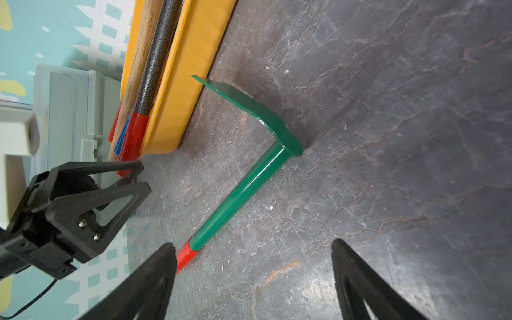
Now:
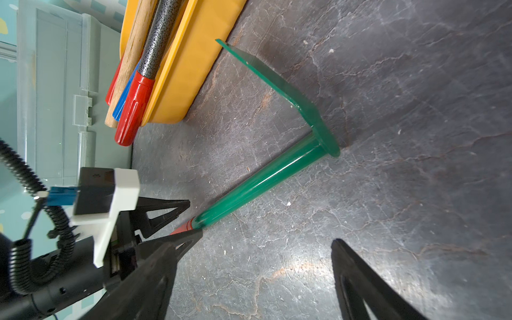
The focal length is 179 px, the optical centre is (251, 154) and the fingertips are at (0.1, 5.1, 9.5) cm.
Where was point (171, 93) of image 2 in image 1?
[164, 124]
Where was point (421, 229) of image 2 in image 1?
[376, 207]
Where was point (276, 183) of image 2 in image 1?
[257, 189]
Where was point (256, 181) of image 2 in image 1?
[238, 190]
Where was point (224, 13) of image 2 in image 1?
[202, 54]
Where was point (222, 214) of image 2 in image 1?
[215, 228]
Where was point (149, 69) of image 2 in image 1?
[143, 107]
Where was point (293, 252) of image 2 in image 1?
[280, 254]
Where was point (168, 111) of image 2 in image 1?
[163, 141]
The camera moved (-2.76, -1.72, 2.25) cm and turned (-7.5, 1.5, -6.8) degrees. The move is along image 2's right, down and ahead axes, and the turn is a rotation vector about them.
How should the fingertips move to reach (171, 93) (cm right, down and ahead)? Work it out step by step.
Match in image 1: (164, 124)
Lens distortion: small, but non-square pixels can throw off triangulation
Depth by eye ≈ 25.9 cm
Right of the camera ≈ -11.5 cm
Down from the camera ≈ -8.3 cm
From the fingertips = (right, down, depth) - fingertips = (-11.5, -8.3, 25.9) - (0.1, 5.1, 9.5) = (-11.6, -13.4, 16.4) cm
Would closing now pinch that exact spot? no
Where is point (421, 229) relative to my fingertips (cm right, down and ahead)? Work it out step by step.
Match in image 1: (376, 207)
Lens distortion: small
Without the rotation = (376, 207) rotated by (7.5, -1.5, 6.8) degrees = (360, 195)
Parallax in x = 360 - 421 = -61 px
Pixels from centre = 360 - 251 = 109 px
Depth = (focal length × move right - pixels from centre × move ahead) / parallax = (179 × (-2.76) - 109 × 2.25) / (-61) = (-494.04 - 245.25) / (-61) = -739.29 / (-61) = 12.1 cm
Right of the camera ≈ 11.5 cm
Down from the camera ≈ 4.7 cm
From the fingertips = (right, down, depth) - fingertips = (11.5, 4.7, 12.1) - (0.1, 5.1, 9.5) = (11.4, -0.4, 2.6) cm
Would closing now pinch that exact spot? no
